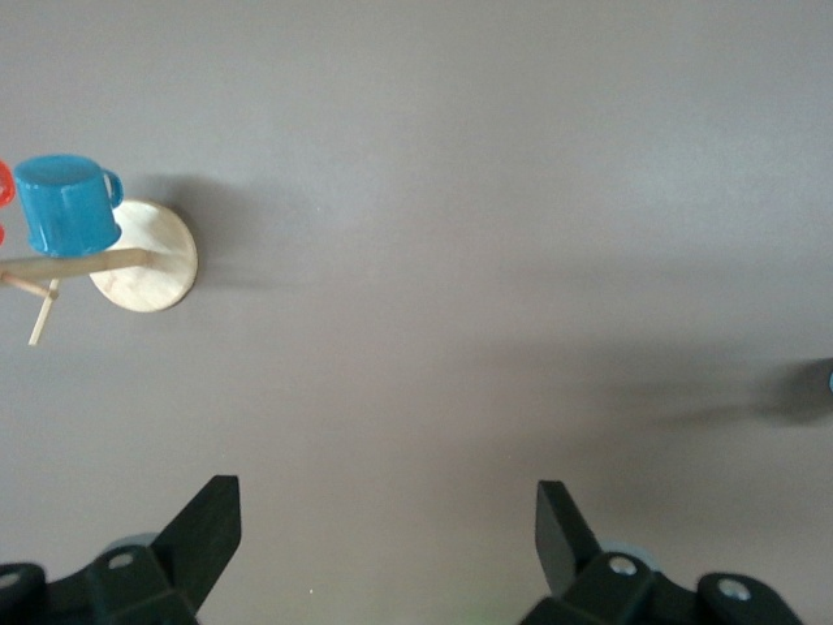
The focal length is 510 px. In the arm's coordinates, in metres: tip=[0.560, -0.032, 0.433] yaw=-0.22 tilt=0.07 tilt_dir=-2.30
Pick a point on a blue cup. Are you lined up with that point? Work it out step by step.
Blue cup: pixel (70, 195)
Spot straight below the gripper: (424, 316)
Offset right in the picture ≈ -0.300 m
Offset up in the picture ≈ 0.133 m
Picture right, in the arm's axes = (cos(yaw), sin(yaw)) = (cos(-0.22), sin(-0.22)) = (0.976, -0.218)
Picture up, in the arm's axes = (-sin(yaw), cos(yaw)) = (0.218, 0.976)
Move = offset right * picture right + offset up * picture up = -0.300 * (0.976, -0.218) + 0.133 * (0.218, 0.976) = (-0.264, 0.195) m
Target = tip + move = (0.560, -0.032) + (-0.264, 0.195) = (0.296, 0.163) m
Length of the move = sqrt((-0.264)^2 + 0.195^2) = 0.328 m
Lined up (within 0.02 m)? 0.328 >= 0.02, so no
